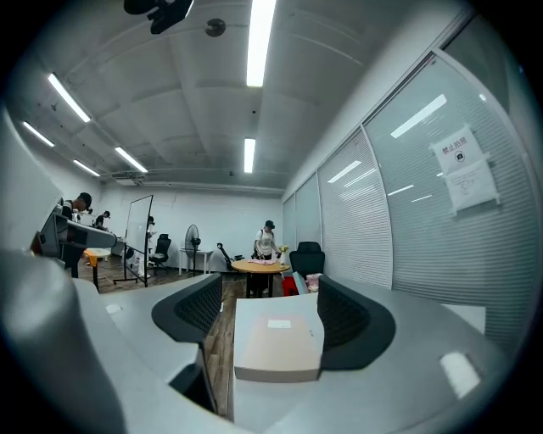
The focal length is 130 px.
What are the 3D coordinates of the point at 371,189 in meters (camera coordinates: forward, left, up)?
(1.039, -0.979, 0.235)

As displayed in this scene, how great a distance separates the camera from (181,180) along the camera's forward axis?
3913 mm

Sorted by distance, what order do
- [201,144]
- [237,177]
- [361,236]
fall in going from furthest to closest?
[237,177] > [201,144] > [361,236]

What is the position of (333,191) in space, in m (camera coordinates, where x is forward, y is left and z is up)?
(1.632, -0.876, 0.310)

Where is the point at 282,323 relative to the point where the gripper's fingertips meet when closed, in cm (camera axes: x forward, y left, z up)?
(30.4, -5.9, -37.6)

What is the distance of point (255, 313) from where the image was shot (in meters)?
0.574

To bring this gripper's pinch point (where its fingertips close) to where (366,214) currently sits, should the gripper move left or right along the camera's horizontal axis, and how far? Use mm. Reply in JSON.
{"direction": "right", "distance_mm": 964}

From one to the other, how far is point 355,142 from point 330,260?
1517 mm

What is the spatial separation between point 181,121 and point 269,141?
2.166m

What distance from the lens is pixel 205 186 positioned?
3.523 metres

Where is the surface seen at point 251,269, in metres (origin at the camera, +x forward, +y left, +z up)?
(1.711, 0.254, -0.779)

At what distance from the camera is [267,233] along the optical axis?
2.554 meters

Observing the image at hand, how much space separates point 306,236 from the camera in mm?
2362

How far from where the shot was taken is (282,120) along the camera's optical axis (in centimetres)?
235.5

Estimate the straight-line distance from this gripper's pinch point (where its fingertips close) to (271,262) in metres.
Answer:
2.195

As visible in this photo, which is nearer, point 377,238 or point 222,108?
point 377,238

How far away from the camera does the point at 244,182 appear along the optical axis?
416.6cm

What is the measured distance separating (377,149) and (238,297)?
297.8 centimetres

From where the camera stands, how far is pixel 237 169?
336.0 cm

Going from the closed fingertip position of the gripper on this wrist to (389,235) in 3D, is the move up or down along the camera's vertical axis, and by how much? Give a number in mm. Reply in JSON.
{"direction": "down", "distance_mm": 125}

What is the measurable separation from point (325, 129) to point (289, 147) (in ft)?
4.714

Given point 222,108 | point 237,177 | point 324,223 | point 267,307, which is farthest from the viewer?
point 237,177

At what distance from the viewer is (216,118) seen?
7.642 feet

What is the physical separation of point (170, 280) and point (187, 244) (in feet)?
3.343

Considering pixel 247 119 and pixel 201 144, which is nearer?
pixel 247 119

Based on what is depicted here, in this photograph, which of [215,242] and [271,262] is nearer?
[271,262]

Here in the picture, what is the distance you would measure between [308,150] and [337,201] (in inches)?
54.63
